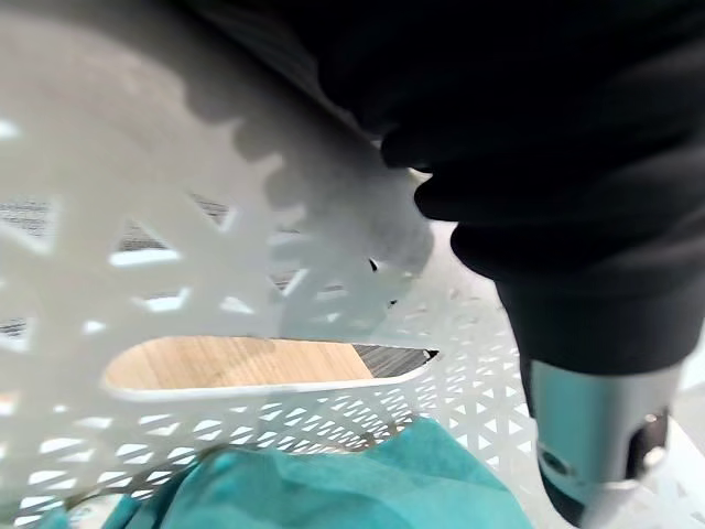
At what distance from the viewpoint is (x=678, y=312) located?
0.191 feet

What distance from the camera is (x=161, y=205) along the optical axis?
53 mm

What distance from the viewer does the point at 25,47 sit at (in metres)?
0.04

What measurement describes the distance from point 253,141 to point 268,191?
10mm

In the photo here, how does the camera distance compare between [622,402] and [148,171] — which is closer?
[148,171]

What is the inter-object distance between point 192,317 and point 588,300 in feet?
0.26

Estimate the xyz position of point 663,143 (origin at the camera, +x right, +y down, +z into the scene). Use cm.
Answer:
(3.9, -1.7, 4.2)

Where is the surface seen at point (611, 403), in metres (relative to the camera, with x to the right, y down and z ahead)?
(0.056, 0.028, 0.073)

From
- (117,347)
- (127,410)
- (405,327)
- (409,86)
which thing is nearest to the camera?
(409,86)

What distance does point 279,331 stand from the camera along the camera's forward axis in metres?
0.09

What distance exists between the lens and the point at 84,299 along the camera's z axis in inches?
2.19

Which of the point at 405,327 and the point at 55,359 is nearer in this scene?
the point at 55,359

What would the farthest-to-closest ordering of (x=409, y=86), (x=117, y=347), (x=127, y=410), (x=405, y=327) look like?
(x=405, y=327), (x=127, y=410), (x=117, y=347), (x=409, y=86)

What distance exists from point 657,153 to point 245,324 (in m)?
0.08

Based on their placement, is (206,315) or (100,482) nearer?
(206,315)

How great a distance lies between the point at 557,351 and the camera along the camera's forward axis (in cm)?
7.2

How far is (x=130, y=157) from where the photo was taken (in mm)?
49

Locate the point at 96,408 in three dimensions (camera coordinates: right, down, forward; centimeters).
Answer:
(-6.5, 3.2, 8.2)

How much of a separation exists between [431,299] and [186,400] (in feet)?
0.27

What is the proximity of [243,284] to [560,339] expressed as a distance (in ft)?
0.23

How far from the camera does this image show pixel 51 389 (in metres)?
0.07

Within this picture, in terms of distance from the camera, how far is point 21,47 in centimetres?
3.8
